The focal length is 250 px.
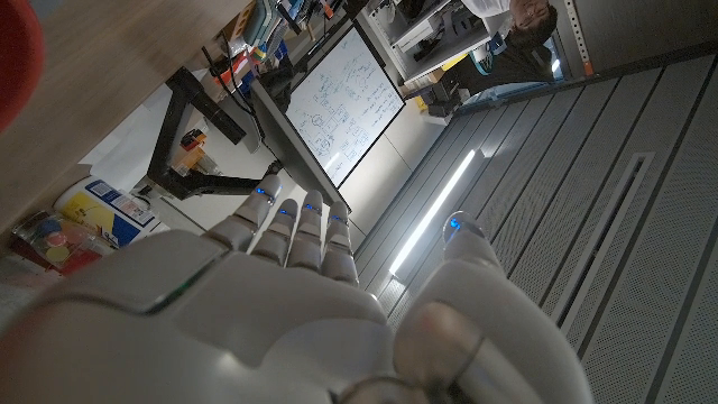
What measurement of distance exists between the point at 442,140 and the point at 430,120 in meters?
0.265

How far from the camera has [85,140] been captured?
0.361 meters

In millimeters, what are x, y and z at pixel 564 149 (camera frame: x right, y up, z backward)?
(1478, 377, -1743)

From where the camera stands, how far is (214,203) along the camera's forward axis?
214.7cm

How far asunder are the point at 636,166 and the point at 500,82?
4.042 ft

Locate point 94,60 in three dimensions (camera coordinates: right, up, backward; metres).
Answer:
(-0.273, 0.144, -0.262)

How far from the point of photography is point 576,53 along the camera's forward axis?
193.3 cm

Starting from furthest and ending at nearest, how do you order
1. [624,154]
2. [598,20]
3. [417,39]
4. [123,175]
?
1. [417,39]
2. [598,20]
3. [624,154]
4. [123,175]

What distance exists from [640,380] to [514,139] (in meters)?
1.713

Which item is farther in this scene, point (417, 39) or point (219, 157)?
point (417, 39)

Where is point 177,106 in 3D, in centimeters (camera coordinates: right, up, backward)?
(-35.4, 18.9, -49.9)

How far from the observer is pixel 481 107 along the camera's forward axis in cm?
278.1

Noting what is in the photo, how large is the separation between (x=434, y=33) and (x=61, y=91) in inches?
107.08

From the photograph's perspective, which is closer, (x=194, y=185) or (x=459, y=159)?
(x=194, y=185)

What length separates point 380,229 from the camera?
2.607m

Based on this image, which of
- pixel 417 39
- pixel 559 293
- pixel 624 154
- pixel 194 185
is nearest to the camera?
pixel 194 185

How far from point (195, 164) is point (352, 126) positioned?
1332mm

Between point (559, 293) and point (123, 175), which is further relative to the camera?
point (559, 293)

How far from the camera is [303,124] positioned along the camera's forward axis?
2050 millimetres

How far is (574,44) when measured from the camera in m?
1.903

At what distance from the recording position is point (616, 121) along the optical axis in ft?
5.352

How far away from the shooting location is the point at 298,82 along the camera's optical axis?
79.64 inches

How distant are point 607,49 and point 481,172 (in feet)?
3.694
